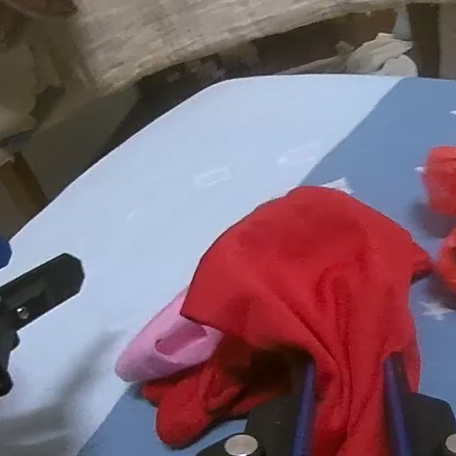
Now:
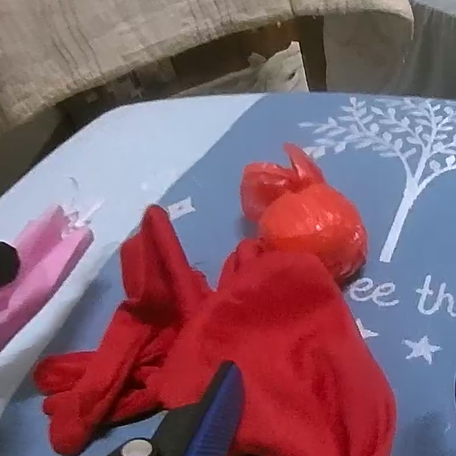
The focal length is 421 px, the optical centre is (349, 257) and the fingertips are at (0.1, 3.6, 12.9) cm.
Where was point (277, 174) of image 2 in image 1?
out of view
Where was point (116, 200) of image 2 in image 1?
[247, 173]
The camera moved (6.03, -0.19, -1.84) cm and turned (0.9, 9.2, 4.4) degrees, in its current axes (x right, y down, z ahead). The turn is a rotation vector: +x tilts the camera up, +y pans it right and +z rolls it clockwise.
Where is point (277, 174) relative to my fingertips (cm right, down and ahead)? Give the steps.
Match in image 1: out of view, so can't triangulate
Depth ≈ 20.3 cm
Right of the camera ≈ -3.6 cm
Down from the camera ≈ -4.1 cm
From the fingertips = (right, down, depth) − fingertips = (-3.6, -4.1, 20.3) − (0.1, 3.6, 12.9) = (-3.7, -7.7, 7.4) cm
Between the fingers? no
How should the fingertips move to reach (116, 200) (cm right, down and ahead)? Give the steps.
Match in image 1: (247, 173)
Lens distortion: too large to triangulate
Depth ≈ 28.6 cm
Right of the camera ≈ -17.9 cm
Down from the camera ≈ -4.4 cm
From the fingertips = (right, down, depth) − fingertips = (-17.9, -4.4, 28.6) − (0.1, 3.6, 12.9) = (-18.0, -8.0, 15.7) cm
Between the fingers? no
